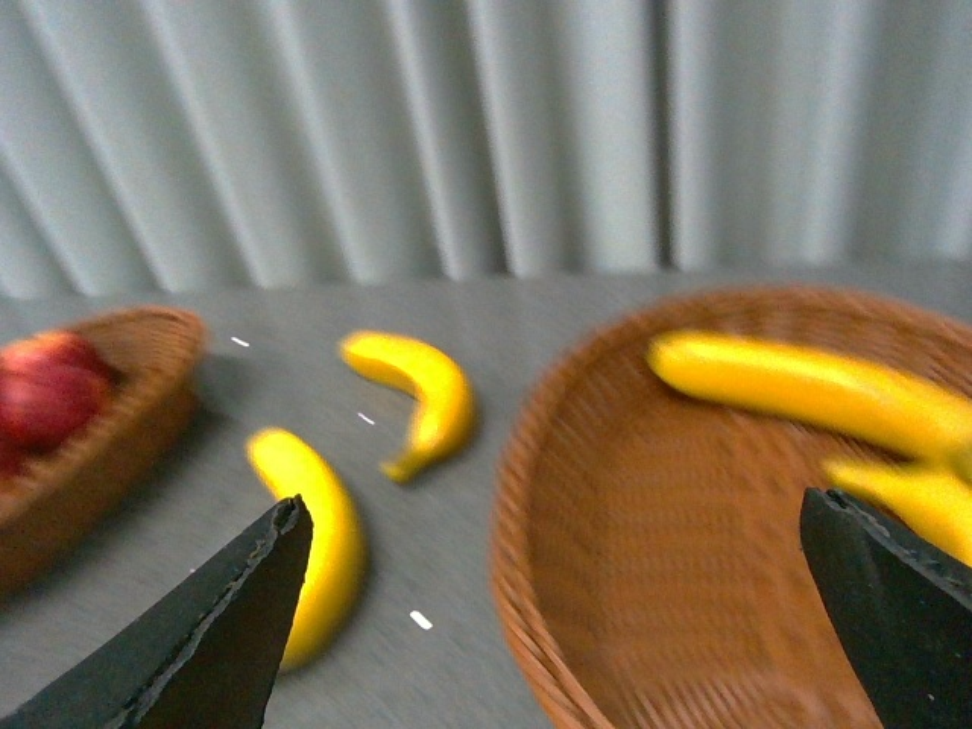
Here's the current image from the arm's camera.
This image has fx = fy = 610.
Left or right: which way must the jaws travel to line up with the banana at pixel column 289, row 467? Should be left.
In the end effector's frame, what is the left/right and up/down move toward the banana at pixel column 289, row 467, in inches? You'd move 5.1 inches left and 6.5 inches down.
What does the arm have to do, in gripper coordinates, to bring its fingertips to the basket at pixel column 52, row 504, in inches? The gripper should go 10.8 inches left, 7.2 inches down and 7.8 inches forward.
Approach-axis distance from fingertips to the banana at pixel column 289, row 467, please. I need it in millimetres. 213 millimetres from the fingertips.
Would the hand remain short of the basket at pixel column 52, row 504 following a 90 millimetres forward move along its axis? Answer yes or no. Yes
